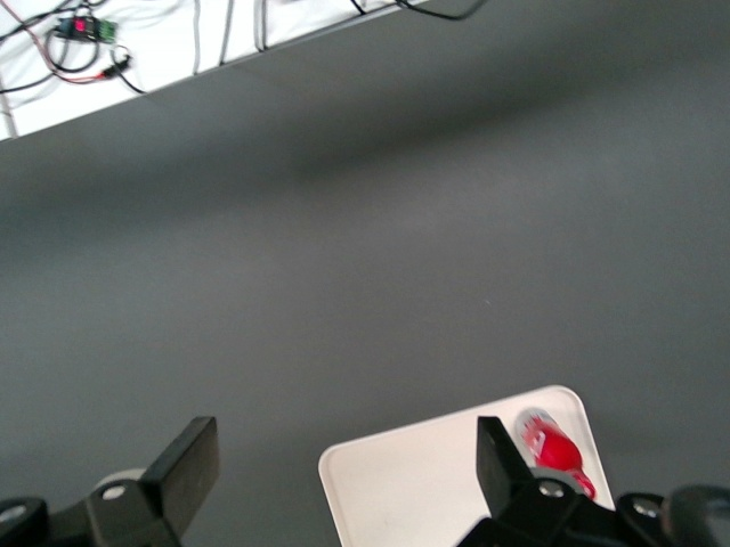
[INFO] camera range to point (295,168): 638 mm
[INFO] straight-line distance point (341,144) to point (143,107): 309 mm
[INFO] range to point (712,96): 586 mm
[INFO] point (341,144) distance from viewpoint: 632 mm
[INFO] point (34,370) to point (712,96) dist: 1061 mm
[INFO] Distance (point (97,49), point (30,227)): 293 mm
